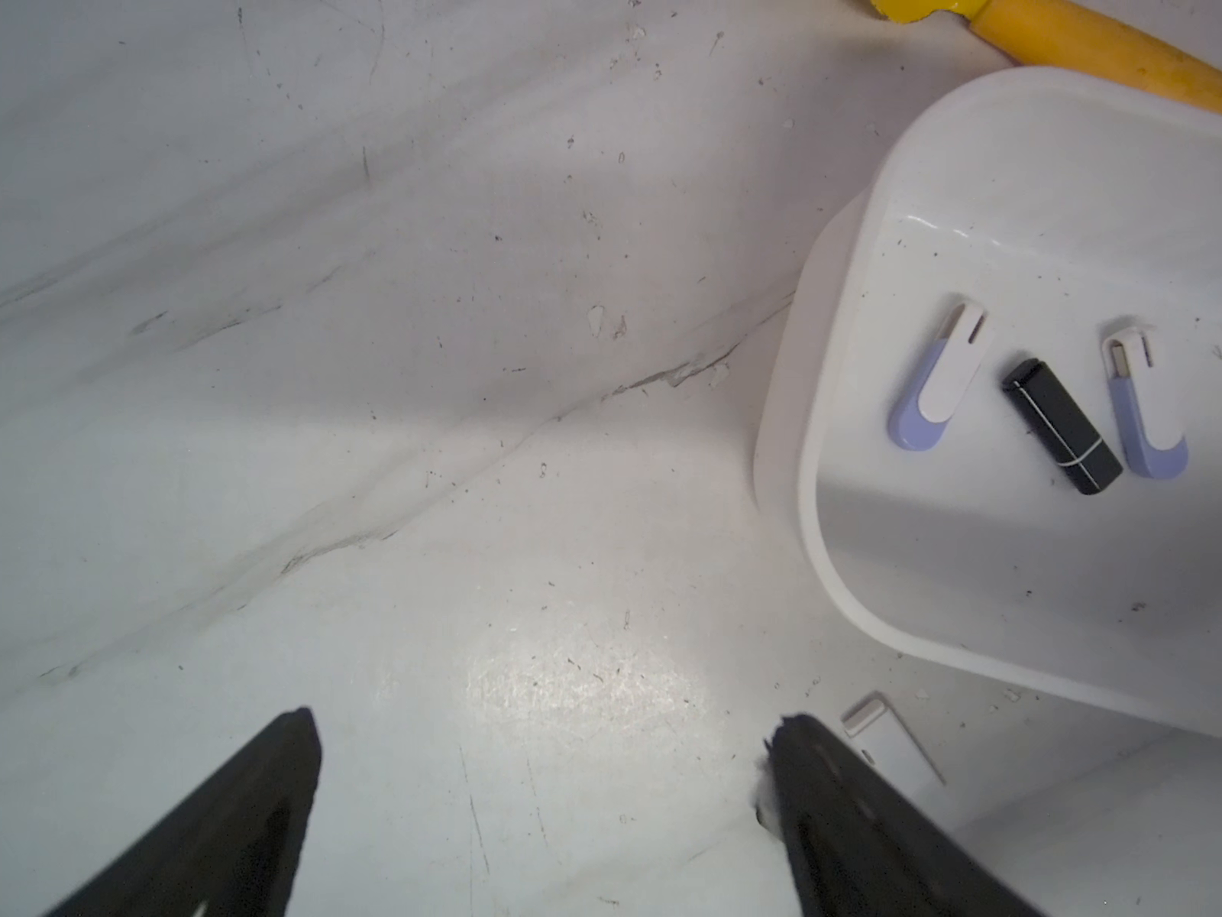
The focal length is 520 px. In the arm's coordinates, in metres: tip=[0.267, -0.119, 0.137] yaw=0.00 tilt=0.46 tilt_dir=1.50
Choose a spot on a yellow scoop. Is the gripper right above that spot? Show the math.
Yellow scoop: pixel (1055, 33)
Going straight down, the gripper lands at: (546, 578)
Error right in the image ≈ 0.195 m
Error up in the image ≈ 0.197 m
Image right, in the arm's axes = (cos(yaw), sin(yaw)) = (cos(0.00), sin(0.00)) = (1.000, 0.000)
Image up, in the arm's axes = (-sin(yaw), cos(yaw)) = (0.000, 1.000)
Move = error right * image right + error up * image up = 0.195 * (1.000, 0.000) + 0.197 * (0.000, 1.000) = (0.195, 0.197) m
Goal = tip + move = (0.267, -0.119) + (0.195, 0.197) = (0.462, 0.078) m
Distance to move = sqrt(0.195^2 + 0.197^2) = 0.277 m
Lined up (within 0.02 m)? 0.277 >= 0.02, so no
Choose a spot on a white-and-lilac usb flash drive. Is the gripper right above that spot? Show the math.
White-and-lilac usb flash drive: pixel (923, 412)
Going straight down, the gripper lands at: (546, 578)
Error right in the image ≈ 0.151 m
Error up in the image ≈ 0.063 m
Image right, in the arm's axes = (cos(yaw), sin(yaw)) = (cos(0.00), sin(0.00)) = (1.000, 0.000)
Image up, in the arm's axes = (-sin(yaw), cos(yaw)) = (0.000, 1.000)
Move = error right * image right + error up * image up = 0.151 * (1.000, 0.000) + 0.063 * (0.000, 1.000) = (0.151, 0.063) m
Goal = tip + move = (0.267, -0.119) + (0.151, 0.063) = (0.418, -0.056) m
Distance to move = sqrt(0.151^2 + 0.063^2) = 0.164 m
Lined up (within 0.02 m)? 0.164 >= 0.02, so no
